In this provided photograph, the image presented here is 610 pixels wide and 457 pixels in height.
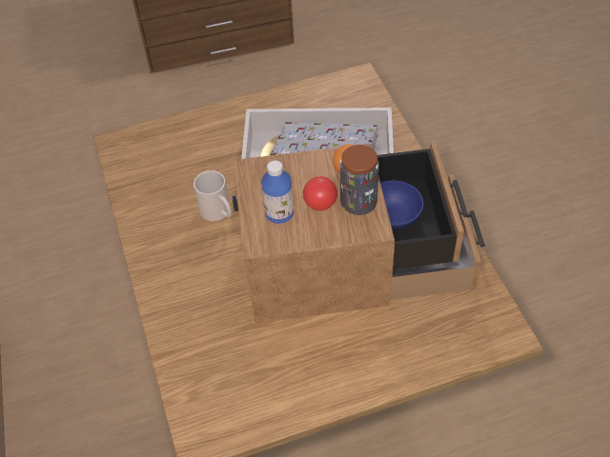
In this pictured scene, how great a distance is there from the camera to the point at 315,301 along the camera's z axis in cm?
182.2

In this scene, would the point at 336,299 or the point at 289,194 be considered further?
the point at 336,299

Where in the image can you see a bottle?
(277, 193)

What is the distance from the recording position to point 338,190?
1770 millimetres

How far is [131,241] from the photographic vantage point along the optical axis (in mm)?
2020

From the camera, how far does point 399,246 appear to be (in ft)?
5.642

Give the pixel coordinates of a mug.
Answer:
[212,202]

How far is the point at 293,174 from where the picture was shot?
71.03 inches

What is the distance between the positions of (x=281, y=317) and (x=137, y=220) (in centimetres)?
47.1

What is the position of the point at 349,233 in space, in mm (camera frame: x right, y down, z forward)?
(91, 11, 1698)

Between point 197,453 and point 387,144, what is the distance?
94.1cm

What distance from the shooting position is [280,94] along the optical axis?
2.318m

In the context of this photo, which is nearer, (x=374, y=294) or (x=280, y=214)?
(x=280, y=214)

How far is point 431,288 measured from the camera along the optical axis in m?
1.864

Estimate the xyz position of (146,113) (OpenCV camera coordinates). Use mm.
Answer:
(-650, -471, 3395)

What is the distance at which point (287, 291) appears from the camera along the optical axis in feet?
5.836

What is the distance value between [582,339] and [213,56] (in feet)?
6.257

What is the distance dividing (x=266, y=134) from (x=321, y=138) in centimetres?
19.5

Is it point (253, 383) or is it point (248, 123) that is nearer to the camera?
point (253, 383)
